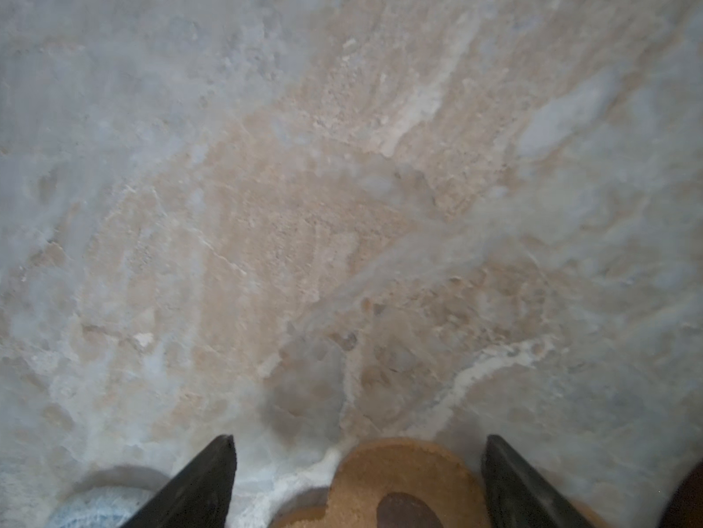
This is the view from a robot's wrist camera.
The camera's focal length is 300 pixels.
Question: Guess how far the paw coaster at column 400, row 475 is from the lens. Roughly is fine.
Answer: Roughly 4 inches.

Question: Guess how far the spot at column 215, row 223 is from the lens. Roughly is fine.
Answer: Roughly 5 inches.

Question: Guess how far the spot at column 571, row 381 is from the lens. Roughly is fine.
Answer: Roughly 4 inches.

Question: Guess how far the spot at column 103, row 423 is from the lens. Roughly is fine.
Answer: Roughly 5 inches.

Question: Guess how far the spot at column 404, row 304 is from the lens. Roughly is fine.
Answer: Roughly 4 inches.

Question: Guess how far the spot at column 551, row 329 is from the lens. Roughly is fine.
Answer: Roughly 4 inches.

